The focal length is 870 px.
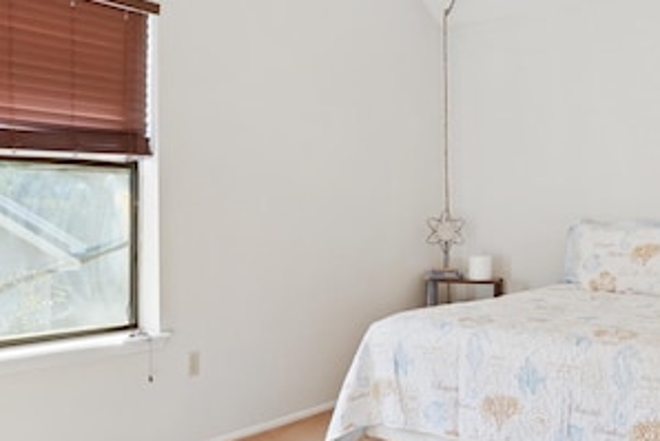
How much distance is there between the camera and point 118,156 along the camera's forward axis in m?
3.51

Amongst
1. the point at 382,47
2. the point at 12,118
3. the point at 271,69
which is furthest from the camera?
the point at 382,47

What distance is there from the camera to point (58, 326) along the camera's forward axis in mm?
3433

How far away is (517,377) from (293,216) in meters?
1.59

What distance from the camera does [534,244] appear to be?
5066 millimetres

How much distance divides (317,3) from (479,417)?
2284mm

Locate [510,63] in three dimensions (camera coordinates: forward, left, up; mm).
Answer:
(5128, -1079, 936)

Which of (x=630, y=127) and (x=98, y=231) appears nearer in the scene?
(x=98, y=231)

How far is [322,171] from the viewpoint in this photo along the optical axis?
175 inches

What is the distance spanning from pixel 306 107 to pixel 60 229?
1.42 meters

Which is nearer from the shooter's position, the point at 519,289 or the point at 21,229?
the point at 21,229

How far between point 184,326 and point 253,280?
446 mm

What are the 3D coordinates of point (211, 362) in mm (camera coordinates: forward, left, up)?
(3878, 517, -625)

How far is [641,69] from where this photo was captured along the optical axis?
15.3 feet

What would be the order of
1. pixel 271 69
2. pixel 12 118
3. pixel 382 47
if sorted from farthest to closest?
pixel 382 47 → pixel 271 69 → pixel 12 118

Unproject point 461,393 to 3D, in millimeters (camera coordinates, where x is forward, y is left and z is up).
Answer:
(3199, -491, -641)

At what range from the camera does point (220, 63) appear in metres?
3.88

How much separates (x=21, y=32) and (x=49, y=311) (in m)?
1.04

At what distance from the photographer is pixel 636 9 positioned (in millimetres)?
4661

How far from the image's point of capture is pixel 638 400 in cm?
278

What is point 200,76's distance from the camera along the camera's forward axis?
12.4 ft

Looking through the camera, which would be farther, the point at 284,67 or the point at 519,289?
the point at 519,289

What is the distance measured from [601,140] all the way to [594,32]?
0.61 metres
